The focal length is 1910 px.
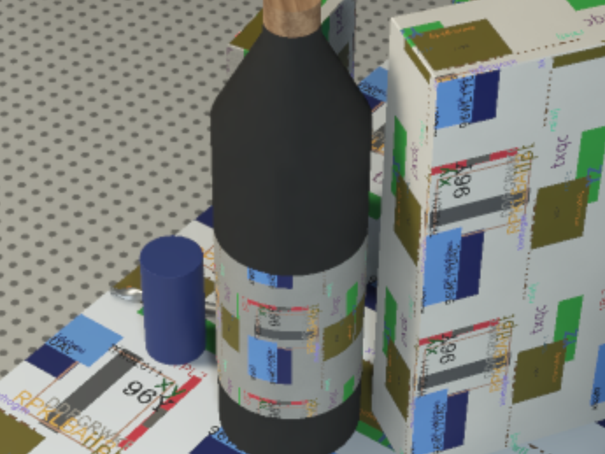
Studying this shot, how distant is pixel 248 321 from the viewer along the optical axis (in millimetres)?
1085

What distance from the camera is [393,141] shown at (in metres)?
1.03

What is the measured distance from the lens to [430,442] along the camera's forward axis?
3.716 feet

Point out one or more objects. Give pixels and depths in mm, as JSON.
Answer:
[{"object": "cylinder", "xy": [174, 298], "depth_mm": 1179}, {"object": "box", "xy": [535, 200], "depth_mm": 1033}]

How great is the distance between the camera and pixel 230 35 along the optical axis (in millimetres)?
2978

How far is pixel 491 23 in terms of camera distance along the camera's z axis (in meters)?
0.99

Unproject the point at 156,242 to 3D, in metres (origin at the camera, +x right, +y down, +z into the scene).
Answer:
(-0.090, 0.010, 1.190)

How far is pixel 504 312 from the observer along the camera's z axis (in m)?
1.08

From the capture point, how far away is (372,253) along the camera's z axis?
51.16 inches

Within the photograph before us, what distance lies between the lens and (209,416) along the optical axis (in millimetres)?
1184
